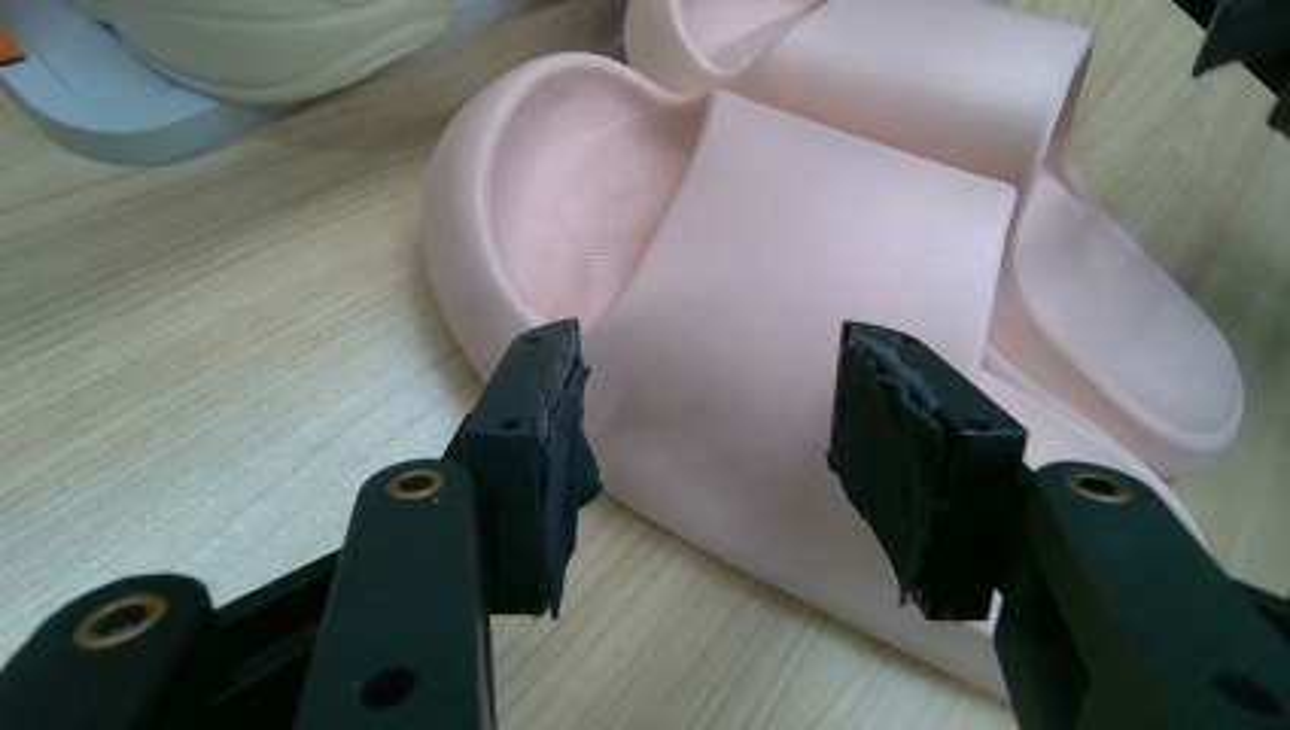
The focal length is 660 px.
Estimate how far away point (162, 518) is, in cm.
13.9
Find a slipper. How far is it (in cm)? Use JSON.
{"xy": [695, 220], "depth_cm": 15.4}
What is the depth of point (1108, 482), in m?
0.071
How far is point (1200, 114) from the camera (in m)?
0.382
